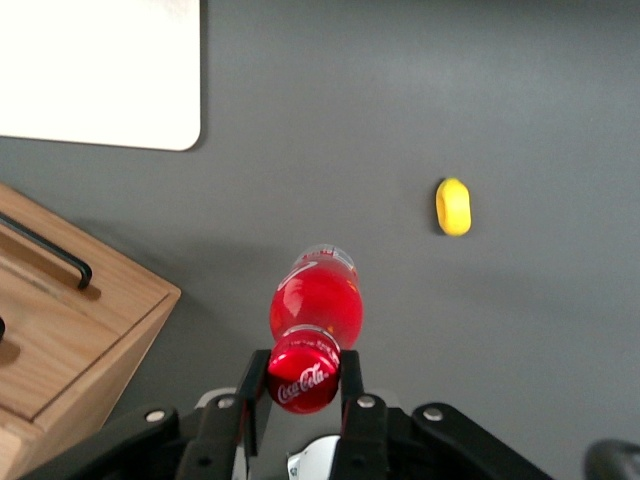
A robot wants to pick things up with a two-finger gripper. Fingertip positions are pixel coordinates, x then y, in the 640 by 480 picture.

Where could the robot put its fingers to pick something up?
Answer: [[422, 207], [478, 209]]

